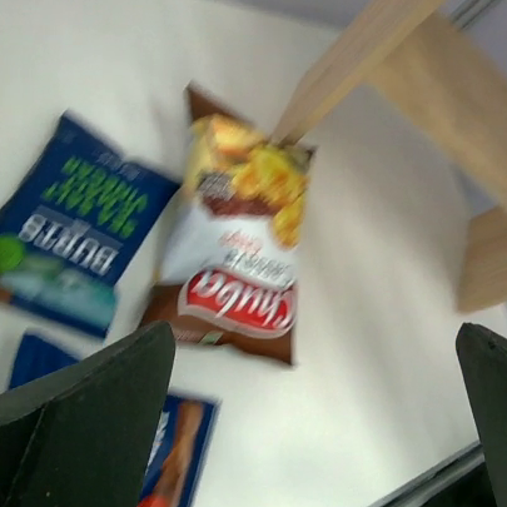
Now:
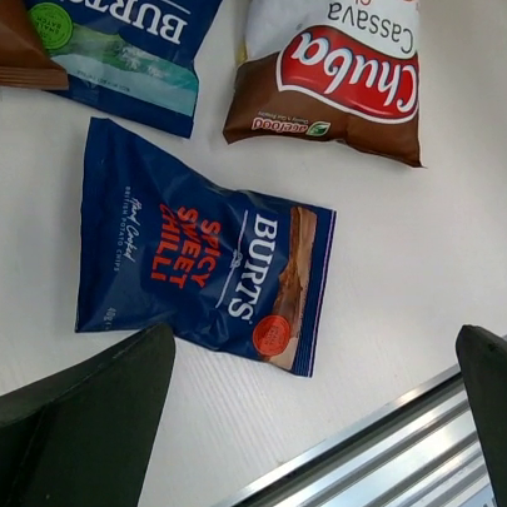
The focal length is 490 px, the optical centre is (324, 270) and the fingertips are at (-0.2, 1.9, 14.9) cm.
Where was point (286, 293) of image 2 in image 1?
[166, 477]
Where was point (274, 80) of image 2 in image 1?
[177, 306]
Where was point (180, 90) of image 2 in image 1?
[101, 308]
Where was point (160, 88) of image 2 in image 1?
[85, 305]
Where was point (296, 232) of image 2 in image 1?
[182, 423]
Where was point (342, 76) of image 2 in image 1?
[232, 303]
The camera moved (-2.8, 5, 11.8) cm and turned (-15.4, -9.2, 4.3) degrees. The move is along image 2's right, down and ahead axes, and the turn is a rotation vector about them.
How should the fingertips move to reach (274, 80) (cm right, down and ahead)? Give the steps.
In image 1: (177, 306)
Lens distortion: small
Corrected for the turn = (177, 306) rotated by (15.4, 9.2, -4.3) degrees = (257, 182)
Disparity in y = 182 - 80 = 102 px
Pixels from centre = 182 - 270 = -88 px
Depth = (focal length * move down - pixels from centre * move ahead) / disparity = (490 * 5 - (-88) * 11.8) / 102 = (2450 - (-1038.4)) / 102 = 3488.4 / 102 = 34.2 cm
Right of the camera = (x - centre x) * depth / focal length = (274 - 324) * 34.2 / 490 = -3.5 cm
Down from the camera = (y - centre y) * depth / focal length = (80 - 270) * 34.2 / 490 = -13.3 cm
Offset = (right, down, depth) - fingertips = (-3.5, -13.3, 34.2) - (-0.2, 1.9, 14.9) = (-3.3, -15.2, 19.3) cm
If I closed now, would that point be between the fingertips? no
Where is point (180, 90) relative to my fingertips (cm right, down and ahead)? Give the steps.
In image 1: (101, 308)
Lens distortion: small
Corrected for the turn = (101, 308) rotated by (15.4, 9.2, -4.3) degrees = (187, 190)
Disparity in y = 190 - 90 = 100 px
Pixels from centre = 190 - 270 = -80 px
Depth = (focal length * move down - pixels from centre * move ahead) / disparity = (490 * 5 - (-80) * 11.8) / 100 = (2450 - (-944)) / 100 = 3394 / 100 = 33.9 cm
Right of the camera = (x - centre x) * depth / focal length = (180 - 324) * 33.9 / 490 = -10.0 cm
Down from the camera = (y - centre y) * depth / focal length = (90 - 270) * 33.9 / 490 = -12.5 cm
Offset = (right, down, depth) - fingertips = (-10.0, -12.5, 33.9) - (-0.2, 1.9, 14.9) = (-9.8, -14.4, 19.0) cm
If I closed now, would that point be between the fingertips? no
